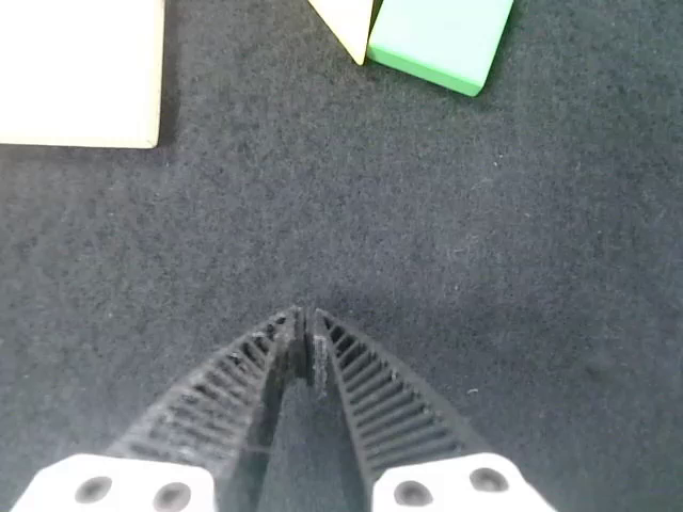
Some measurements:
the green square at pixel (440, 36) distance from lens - 0.15 meters
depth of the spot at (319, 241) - 0.15 meters
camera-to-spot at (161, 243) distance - 0.15 meters
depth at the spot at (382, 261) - 0.15 meters
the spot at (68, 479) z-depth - 0.07 meters
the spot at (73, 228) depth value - 0.15 meters
